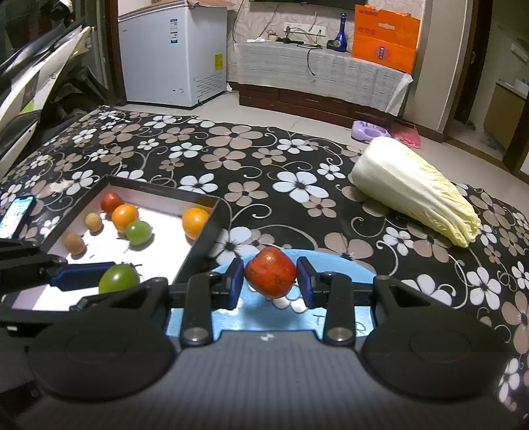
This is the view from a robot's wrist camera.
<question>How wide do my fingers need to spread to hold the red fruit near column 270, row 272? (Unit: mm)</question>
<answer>Probably around 28 millimetres.</answer>
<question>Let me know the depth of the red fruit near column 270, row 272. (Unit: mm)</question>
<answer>133 millimetres, roughly.</answer>
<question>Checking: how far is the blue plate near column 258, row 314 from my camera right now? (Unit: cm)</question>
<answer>The blue plate near column 258, row 314 sits about 19.6 centimetres away.</answer>
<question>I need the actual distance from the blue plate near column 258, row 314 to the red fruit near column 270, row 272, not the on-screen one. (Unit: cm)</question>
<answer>About 8.5 centimetres, straight-line.</answer>
